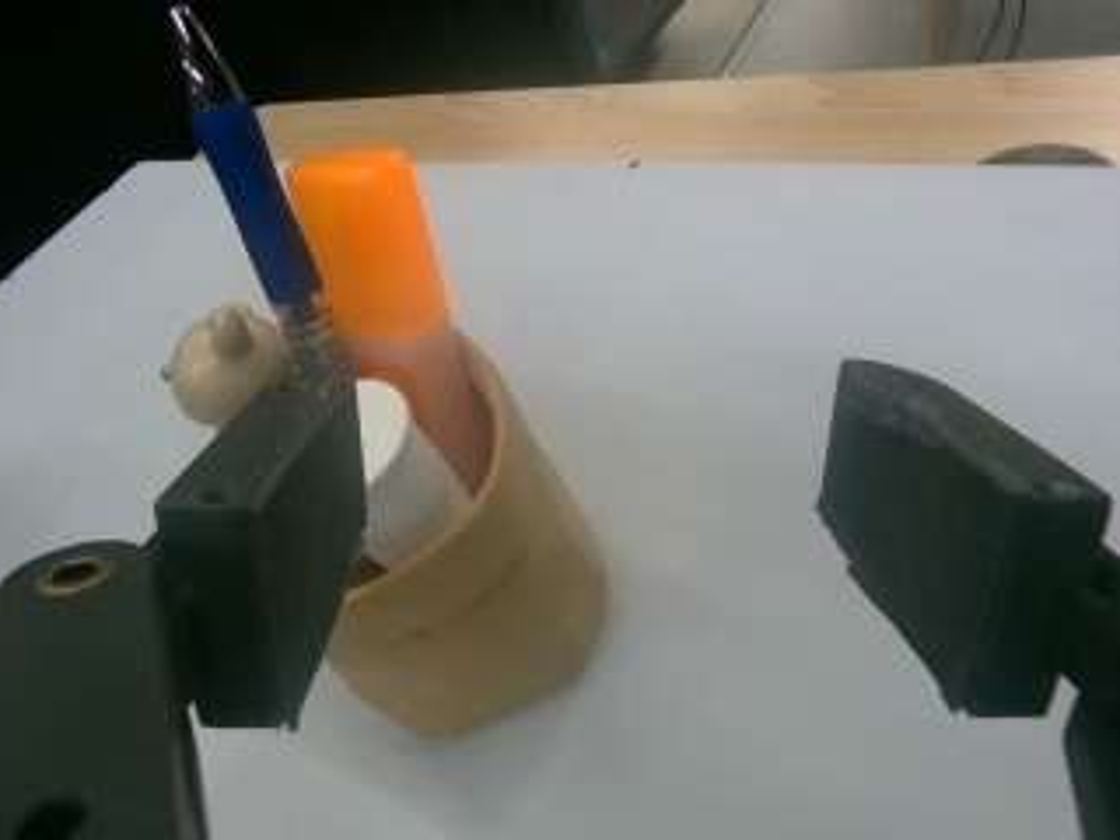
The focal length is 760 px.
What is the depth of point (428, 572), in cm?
13.8
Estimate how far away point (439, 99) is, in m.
0.49
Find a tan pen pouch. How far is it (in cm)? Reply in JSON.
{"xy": [467, 628], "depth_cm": 15.5}
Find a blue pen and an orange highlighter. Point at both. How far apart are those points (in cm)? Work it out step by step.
Blue pen: at (225, 124), depth ≈ 13.8 cm
Orange highlighter: at (348, 183), depth ≈ 14.1 cm
Offset in the image plane ≈ 2.4 cm
Depth offset = 14.1 - 13.8 = 0.3 cm
Total distance = sqrt(offset in the image plane^2 + depth offset^2) = sqrt(2.4^2 + 0.3^2) = 2.4 cm
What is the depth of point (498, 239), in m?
0.33
